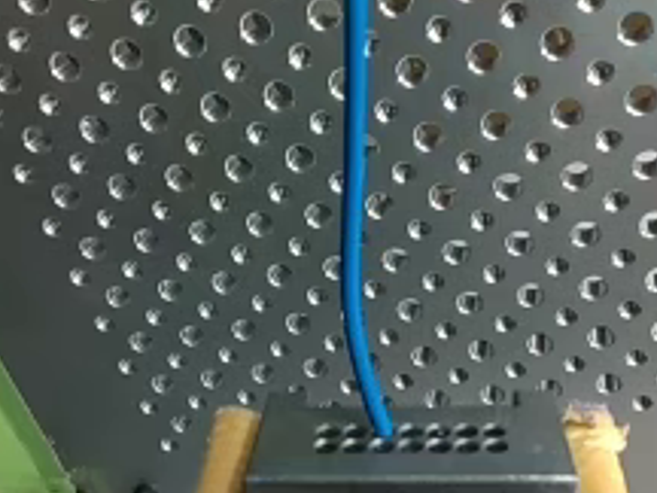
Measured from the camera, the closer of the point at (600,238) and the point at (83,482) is the point at (600,238).
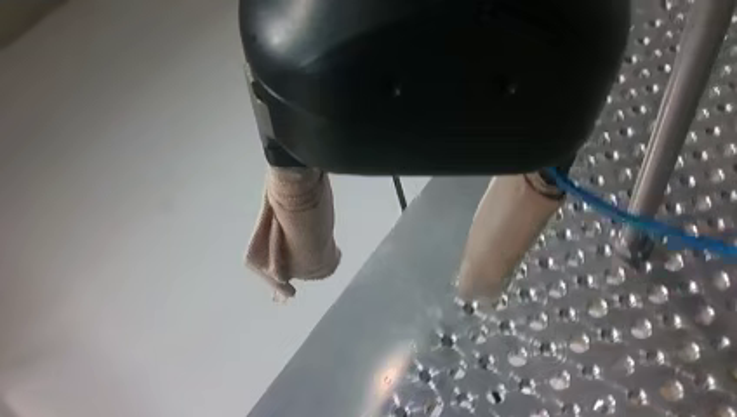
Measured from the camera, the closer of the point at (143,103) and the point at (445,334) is the point at (445,334).
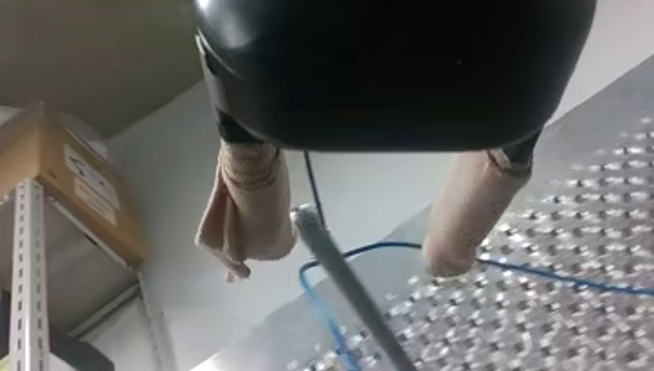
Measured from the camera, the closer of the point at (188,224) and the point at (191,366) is the point at (191,366).
